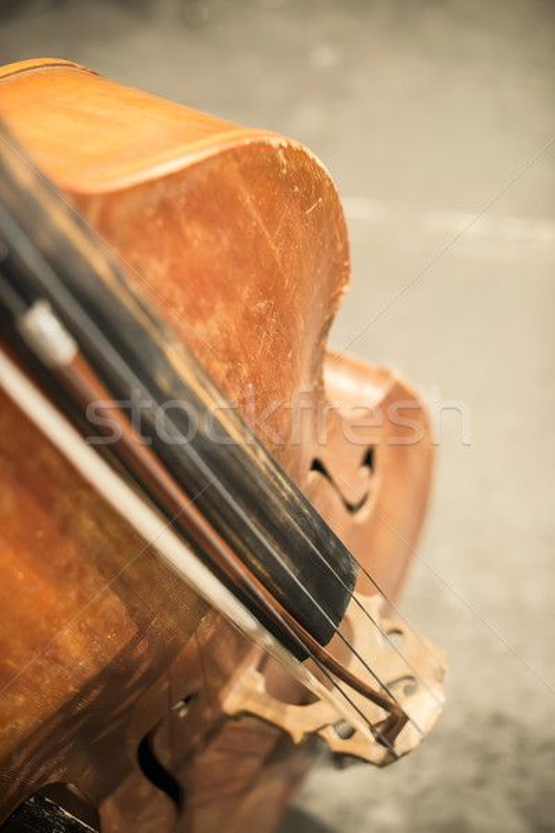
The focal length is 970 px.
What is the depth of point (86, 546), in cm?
56.5
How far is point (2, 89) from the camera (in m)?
0.615
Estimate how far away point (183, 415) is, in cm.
54.5
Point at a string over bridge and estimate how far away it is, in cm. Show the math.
Position in the image: (389, 667)
Opposite edges: (228, 714), (444, 672)
Apparent size = √((444 - 228)² + (714 - 672)²) = 220 px
Real size ≈ 16.3 cm
Distance = focal length · real size / apparent size = 970 · 16.3 / 220 = 71.9 cm
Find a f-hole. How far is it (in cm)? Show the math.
Position in the image: (158, 771)
Opposite edges: (142, 740), (181, 808)
Apparent size = √((181 - 142)² + (808 - 740)²) = 78 px
Real size ≈ 5.8 cm
Distance = focal length · real size / apparent size = 970 · 5.8 / 78 = 72.1 cm
